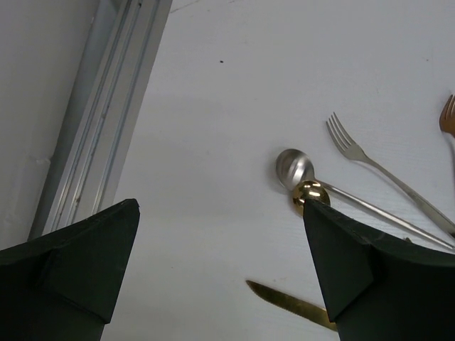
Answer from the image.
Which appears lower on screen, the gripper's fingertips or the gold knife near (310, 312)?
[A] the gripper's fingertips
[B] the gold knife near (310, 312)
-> [B] the gold knife near (310, 312)
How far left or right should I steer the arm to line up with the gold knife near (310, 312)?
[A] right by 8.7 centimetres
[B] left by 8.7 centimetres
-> [A] right by 8.7 centimetres
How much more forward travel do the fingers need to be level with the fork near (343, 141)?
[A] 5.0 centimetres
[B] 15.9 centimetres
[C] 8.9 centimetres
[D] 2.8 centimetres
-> [B] 15.9 centimetres
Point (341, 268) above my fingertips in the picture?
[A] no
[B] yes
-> [A] no
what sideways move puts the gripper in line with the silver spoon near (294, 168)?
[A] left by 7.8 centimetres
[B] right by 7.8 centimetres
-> [B] right by 7.8 centimetres
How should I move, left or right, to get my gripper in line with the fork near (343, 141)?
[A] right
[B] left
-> [A] right
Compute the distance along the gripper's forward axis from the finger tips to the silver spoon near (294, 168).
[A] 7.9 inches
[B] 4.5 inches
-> [B] 4.5 inches
